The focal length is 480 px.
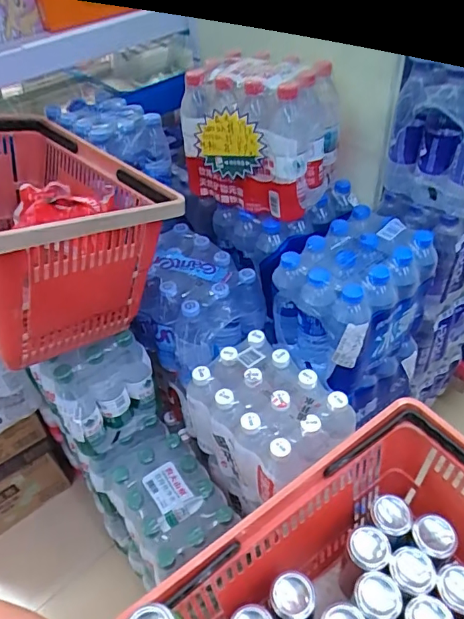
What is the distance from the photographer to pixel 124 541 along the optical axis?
123.6 centimetres

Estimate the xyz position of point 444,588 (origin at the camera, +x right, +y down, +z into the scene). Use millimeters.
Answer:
(266, 350, 602)

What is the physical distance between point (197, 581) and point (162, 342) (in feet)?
1.57

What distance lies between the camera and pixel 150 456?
3.143ft

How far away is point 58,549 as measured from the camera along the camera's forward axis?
4.347 feet

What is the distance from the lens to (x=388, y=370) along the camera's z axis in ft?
3.14

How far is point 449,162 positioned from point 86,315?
0.66 m

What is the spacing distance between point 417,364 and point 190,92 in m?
0.74

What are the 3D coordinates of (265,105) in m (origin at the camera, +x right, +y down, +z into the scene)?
(0.054, -0.330, 0.774)

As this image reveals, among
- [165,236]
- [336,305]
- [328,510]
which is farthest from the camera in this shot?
[165,236]

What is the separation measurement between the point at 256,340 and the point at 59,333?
1.138 feet

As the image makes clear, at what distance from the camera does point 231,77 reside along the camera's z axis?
80.3cm

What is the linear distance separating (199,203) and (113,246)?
342mm

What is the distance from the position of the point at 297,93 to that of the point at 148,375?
57.1 centimetres

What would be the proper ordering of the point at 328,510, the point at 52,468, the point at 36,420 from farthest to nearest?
the point at 52,468
the point at 36,420
the point at 328,510

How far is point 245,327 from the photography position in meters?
0.96

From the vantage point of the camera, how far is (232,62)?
0.83 m

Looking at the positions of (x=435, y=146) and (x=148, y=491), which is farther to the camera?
(x=148, y=491)

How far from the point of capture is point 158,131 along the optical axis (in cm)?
99.5

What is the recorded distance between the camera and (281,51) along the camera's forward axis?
860mm

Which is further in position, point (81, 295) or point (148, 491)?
point (148, 491)

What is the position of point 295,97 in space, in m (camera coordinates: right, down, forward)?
(0.099, -0.329, 0.746)
